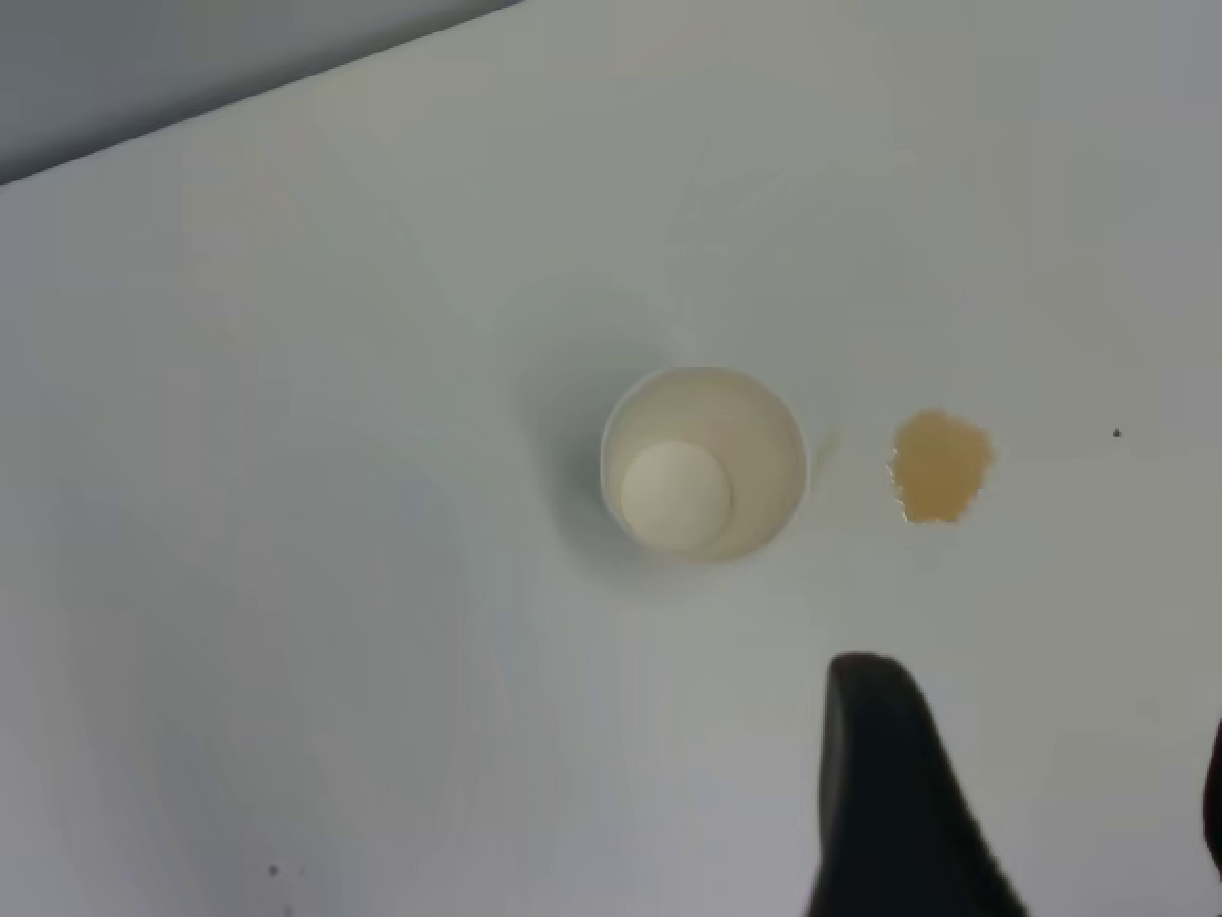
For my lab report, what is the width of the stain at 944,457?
4.8 centimeters.
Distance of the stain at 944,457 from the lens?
62.7 centimeters.
